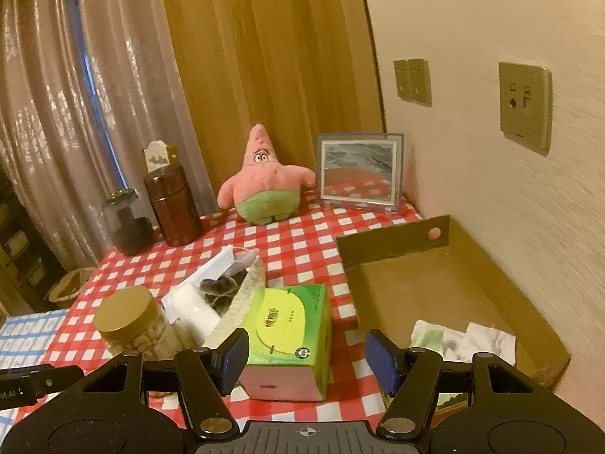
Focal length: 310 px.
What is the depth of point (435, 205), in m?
0.588
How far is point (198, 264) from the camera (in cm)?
67.0
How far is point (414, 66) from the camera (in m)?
0.479
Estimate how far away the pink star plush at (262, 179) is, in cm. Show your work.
True size ≈ 16.6 cm
Edge pixels: (240, 168), (300, 199)
Apparent size = sqrt((300 - 240)^2 + (199 - 168)^2) = 68 px
Depth = focal length * true size / apparent size = 310 * 16.6 / 68 = 75.7 cm
